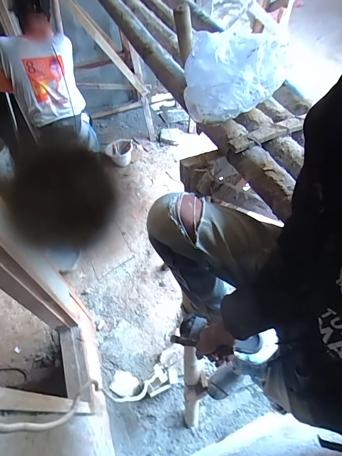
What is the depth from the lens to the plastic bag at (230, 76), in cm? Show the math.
Edges: (185, 66), (289, 66)
Physical size across the view ≈ 20.8 cm
Size in the image = 289 − 185 = 104 px
Focal length ≈ 290 px
Distance = focal length × physical size ÷ size in the image = 290 × 20.8 ÷ 104 = 58.0 cm
